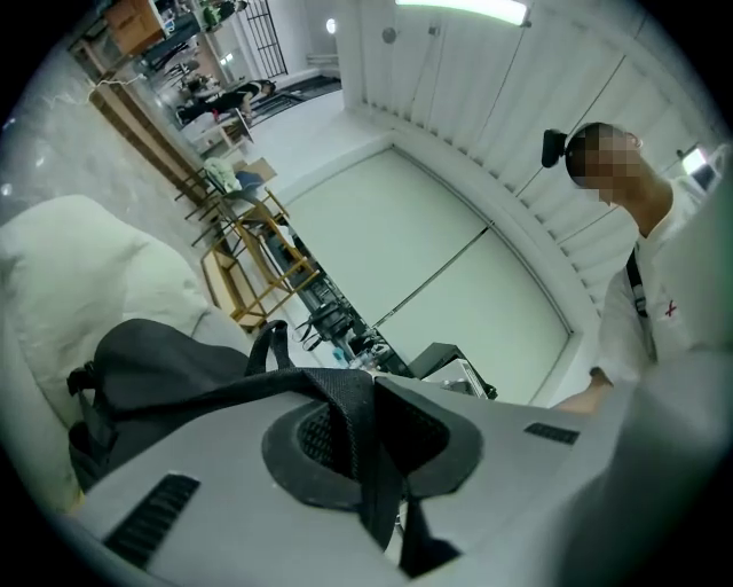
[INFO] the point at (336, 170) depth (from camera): 1.92 meters.
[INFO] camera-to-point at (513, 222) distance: 1.50 meters.
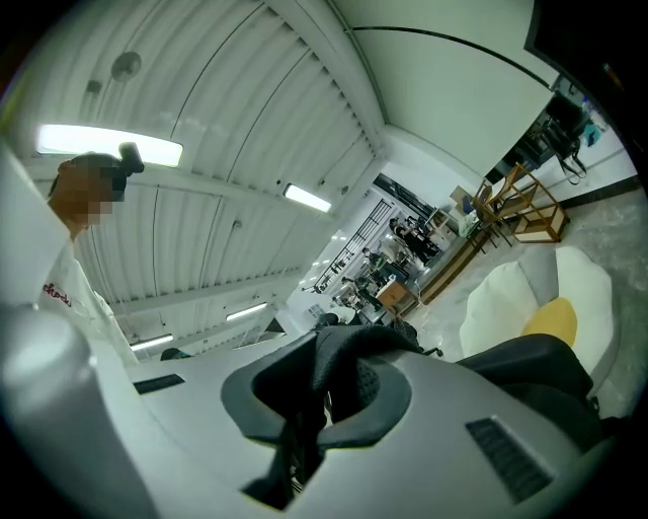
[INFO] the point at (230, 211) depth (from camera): 1.84 meters.
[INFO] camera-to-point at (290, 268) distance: 4.25 meters.
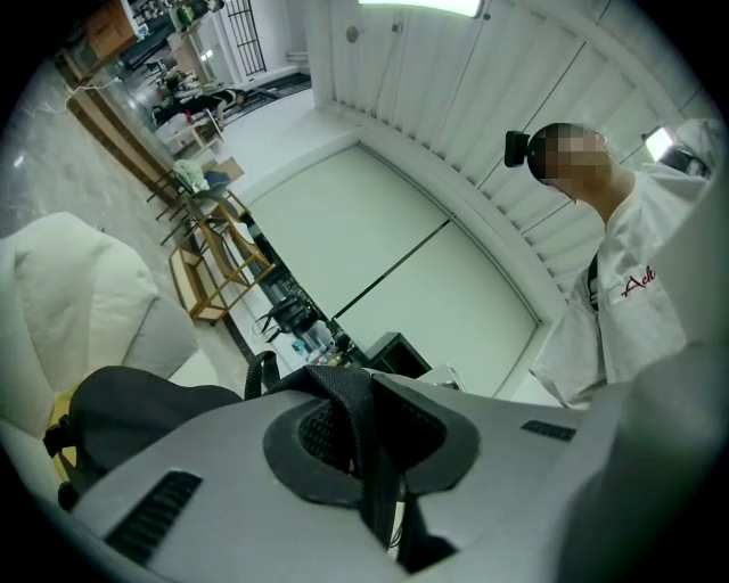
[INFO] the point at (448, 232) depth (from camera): 1.83 meters.
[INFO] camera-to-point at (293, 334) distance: 1.49 meters.
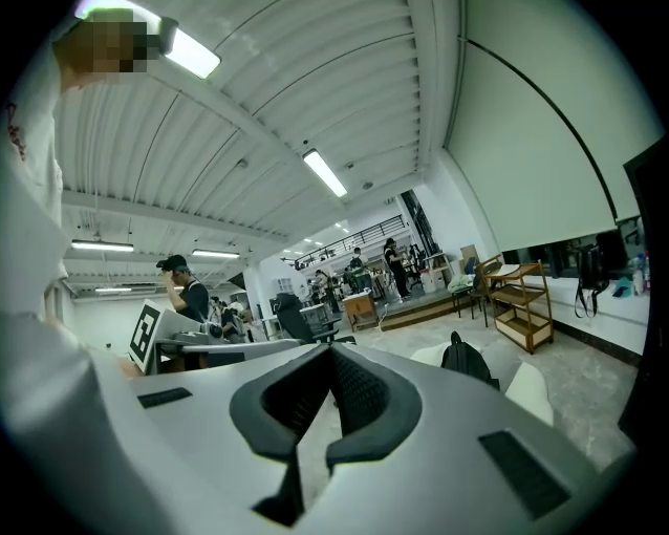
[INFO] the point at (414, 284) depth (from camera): 4.67 meters.
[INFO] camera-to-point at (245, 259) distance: 4.37 meters.
